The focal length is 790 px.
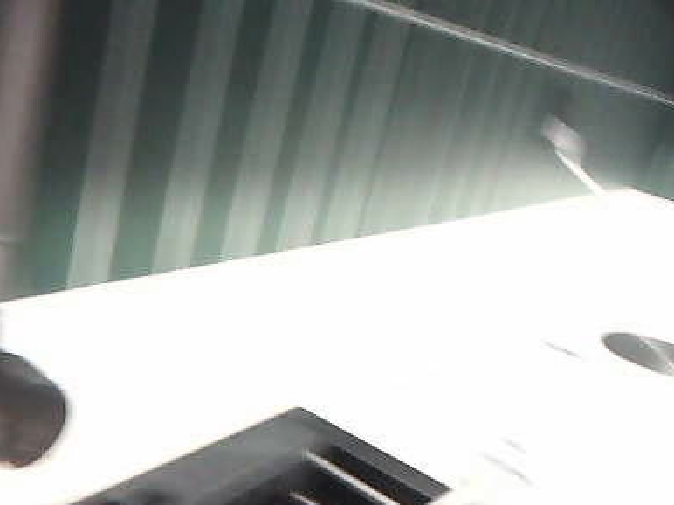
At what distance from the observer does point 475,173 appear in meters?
1.03

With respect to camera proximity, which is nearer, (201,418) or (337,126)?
(201,418)

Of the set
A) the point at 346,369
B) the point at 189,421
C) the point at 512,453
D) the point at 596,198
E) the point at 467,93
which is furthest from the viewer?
the point at 596,198

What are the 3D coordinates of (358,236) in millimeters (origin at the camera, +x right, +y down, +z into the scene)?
(23, -17, 836)

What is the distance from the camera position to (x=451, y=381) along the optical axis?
27.68 inches

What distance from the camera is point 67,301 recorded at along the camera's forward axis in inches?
21.65

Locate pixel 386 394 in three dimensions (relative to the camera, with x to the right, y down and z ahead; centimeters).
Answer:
(4.1, 11.7, 65.0)

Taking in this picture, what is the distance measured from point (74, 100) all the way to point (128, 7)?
67 millimetres

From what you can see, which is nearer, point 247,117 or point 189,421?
point 189,421

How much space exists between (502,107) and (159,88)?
0.58m

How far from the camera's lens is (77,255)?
0.54 metres

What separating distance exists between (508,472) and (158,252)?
307 millimetres

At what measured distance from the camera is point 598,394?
0.76 metres

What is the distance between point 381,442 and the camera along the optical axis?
56.9 cm

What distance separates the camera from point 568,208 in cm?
143.7

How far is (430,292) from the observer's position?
0.94 meters

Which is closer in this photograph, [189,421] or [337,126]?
[189,421]

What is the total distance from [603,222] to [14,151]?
4.844 feet

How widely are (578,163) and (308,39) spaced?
33.69 inches

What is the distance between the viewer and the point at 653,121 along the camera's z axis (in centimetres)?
172.2

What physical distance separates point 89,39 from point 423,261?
0.55 m

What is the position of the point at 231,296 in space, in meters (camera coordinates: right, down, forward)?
(-0.088, 0.037, 0.670)

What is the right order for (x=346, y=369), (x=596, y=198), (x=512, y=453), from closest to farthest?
(x=512, y=453), (x=346, y=369), (x=596, y=198)
